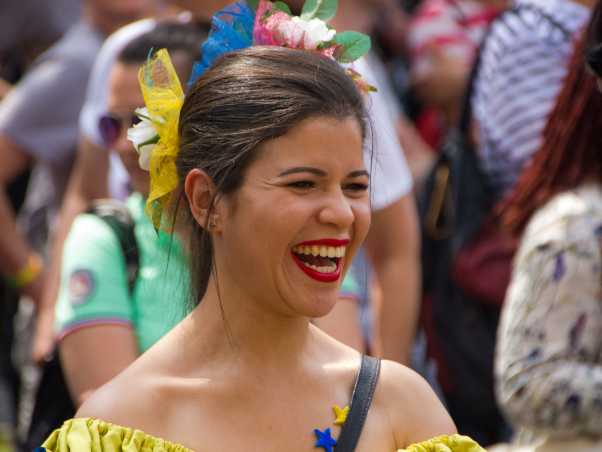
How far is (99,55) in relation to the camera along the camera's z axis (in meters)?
7.23

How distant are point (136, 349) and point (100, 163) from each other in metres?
2.19

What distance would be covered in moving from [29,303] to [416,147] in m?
3.15

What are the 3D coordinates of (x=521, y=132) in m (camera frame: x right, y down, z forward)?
(0.99, -0.42, 6.63)

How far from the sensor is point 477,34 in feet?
32.0

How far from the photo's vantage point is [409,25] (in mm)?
11381

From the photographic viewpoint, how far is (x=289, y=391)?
350cm

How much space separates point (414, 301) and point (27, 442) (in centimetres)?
201

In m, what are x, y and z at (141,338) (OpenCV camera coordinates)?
(-0.50, 0.36, 4.66)

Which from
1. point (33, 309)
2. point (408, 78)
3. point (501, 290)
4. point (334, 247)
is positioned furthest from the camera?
point (408, 78)

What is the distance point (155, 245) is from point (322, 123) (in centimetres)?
157

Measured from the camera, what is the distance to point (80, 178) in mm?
6780

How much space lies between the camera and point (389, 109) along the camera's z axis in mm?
7218

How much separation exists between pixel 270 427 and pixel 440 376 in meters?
3.54

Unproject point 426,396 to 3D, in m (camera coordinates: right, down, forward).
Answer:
(0.31, 0.42, 3.65)

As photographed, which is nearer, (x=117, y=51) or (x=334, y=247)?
(x=334, y=247)

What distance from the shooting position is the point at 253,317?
350 cm

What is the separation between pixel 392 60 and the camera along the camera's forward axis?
1250cm

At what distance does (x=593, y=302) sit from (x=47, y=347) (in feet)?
7.45

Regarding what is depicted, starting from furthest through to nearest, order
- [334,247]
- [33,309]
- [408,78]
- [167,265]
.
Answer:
1. [408,78]
2. [33,309]
3. [167,265]
4. [334,247]

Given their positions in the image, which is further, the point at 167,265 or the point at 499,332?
the point at 499,332

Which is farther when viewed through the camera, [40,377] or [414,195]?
[414,195]

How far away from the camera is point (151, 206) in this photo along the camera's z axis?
12.7 feet
